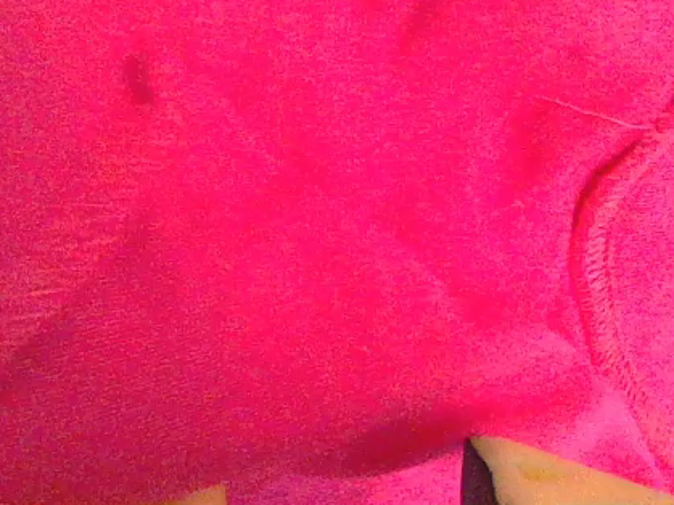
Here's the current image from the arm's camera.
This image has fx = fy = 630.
| real distance point (595, 15) to point (158, 200) (mm) | 83 |
| real distance point (430, 15) to point (126, 361) (mm) | 69 |
| real distance point (23, 163) to point (185, 76) (mm) | 24 |
| more remote of point (126, 361) and point (430, 15) | point (430, 15) |
| camera depth of point (185, 76) (mm) | 84 |
| closer to viewer point (595, 15) vs point (23, 163) | point (23, 163) |
| measured depth of point (158, 200) (mm) | 80 |
